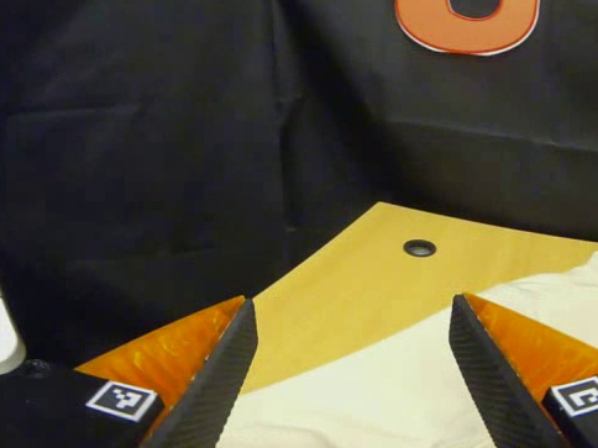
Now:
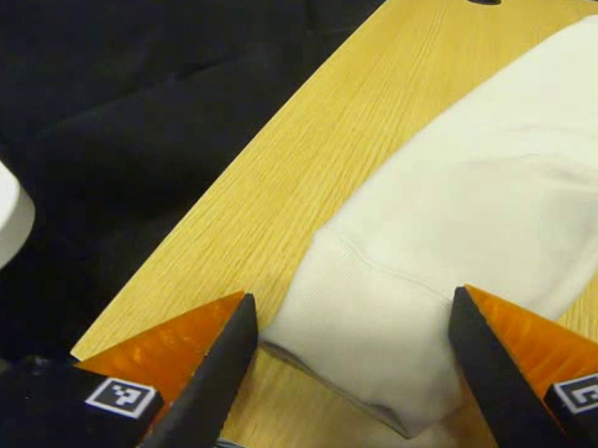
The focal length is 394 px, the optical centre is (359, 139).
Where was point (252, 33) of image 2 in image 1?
[234, 227]
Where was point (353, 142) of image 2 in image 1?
hidden
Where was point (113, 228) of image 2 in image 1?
[94, 345]
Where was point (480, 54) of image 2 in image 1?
[347, 326]
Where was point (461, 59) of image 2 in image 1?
[325, 330]
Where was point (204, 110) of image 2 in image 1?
[184, 281]
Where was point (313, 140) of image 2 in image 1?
hidden
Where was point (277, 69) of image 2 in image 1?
[254, 258]
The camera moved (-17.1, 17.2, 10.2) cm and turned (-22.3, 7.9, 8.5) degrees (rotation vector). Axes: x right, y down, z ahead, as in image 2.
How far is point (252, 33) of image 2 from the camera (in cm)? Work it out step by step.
Match in image 1: (234, 227)
Lens distortion: too large to triangulate
Depth: about 69.4 cm
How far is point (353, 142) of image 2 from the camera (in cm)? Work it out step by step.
Match in image 1: hidden, so can't triangulate
Depth: about 24.8 cm
